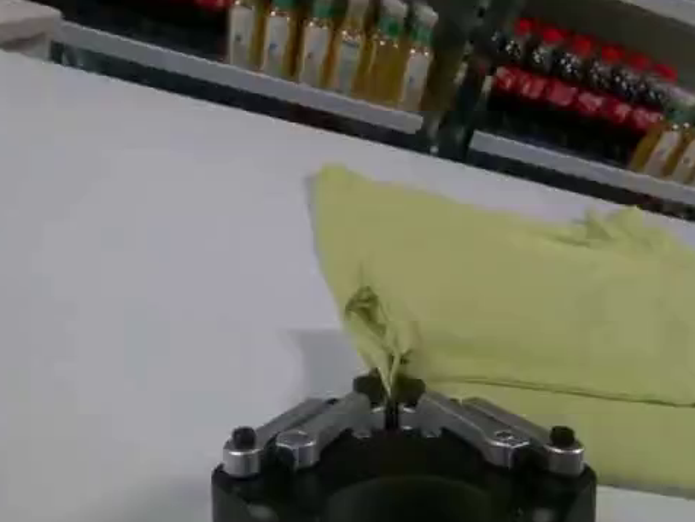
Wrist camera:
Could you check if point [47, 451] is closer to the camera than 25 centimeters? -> yes
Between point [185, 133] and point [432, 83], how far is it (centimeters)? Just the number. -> 71.9
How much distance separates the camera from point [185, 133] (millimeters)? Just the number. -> 431
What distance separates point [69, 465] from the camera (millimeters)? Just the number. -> 161
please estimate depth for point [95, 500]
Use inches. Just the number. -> 6.1
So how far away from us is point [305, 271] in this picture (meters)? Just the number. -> 0.297
